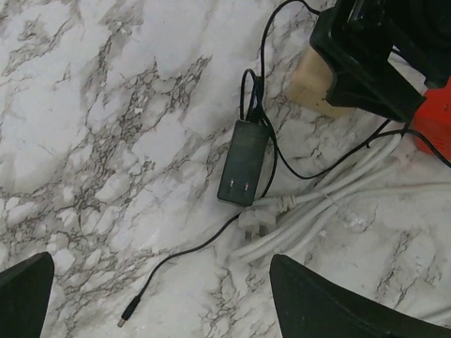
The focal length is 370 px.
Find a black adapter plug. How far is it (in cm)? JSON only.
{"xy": [246, 154], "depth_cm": 32.6}
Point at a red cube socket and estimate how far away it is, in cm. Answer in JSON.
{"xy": [443, 118], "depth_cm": 29.8}
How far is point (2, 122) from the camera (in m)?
0.390
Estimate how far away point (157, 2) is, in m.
0.381
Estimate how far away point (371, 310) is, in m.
0.088
